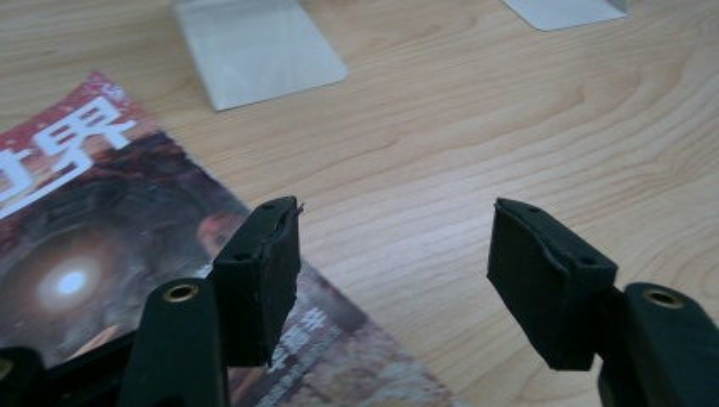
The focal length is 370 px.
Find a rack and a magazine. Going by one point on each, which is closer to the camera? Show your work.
Rack: pixel (258, 46), depth ≈ 24.2 cm
Magazine: pixel (102, 255), depth ≈ 14.4 cm
Compare the depths: 14.4 < 24.2
Answer: magazine
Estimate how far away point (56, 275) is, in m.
0.139
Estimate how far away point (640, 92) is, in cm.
23.5
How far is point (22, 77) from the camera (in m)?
0.215
